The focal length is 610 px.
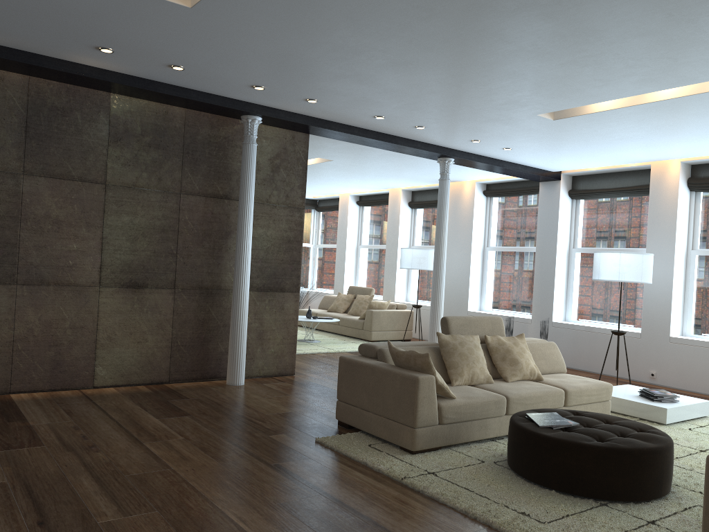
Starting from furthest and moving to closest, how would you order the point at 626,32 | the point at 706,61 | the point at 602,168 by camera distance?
1. the point at 602,168
2. the point at 706,61
3. the point at 626,32

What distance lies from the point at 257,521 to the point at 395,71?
143 inches

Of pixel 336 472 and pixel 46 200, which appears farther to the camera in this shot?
pixel 46 200

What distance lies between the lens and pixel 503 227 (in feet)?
36.0

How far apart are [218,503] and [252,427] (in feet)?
5.16

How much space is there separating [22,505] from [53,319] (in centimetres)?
289

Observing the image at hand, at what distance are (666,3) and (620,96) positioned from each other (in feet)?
6.32

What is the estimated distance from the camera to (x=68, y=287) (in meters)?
5.85

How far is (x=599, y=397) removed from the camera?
5773mm

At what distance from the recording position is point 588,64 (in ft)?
15.4

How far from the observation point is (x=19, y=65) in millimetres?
5256

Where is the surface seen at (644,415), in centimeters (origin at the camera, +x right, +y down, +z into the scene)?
(283, 146, 599)

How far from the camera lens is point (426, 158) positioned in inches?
357

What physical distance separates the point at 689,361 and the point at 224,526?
6.94m

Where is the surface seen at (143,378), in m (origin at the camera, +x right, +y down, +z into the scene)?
(-2.16, 1.15, 6.30)

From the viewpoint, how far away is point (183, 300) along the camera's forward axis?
6.52 metres

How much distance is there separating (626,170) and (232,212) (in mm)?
5804

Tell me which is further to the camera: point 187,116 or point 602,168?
point 602,168

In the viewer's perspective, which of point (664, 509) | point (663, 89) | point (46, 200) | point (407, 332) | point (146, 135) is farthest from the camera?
point (407, 332)

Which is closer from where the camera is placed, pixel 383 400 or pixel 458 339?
pixel 383 400

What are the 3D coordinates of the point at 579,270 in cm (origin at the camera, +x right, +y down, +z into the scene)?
(354, 7, 965)

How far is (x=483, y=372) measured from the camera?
539 cm

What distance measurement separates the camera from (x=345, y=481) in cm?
385
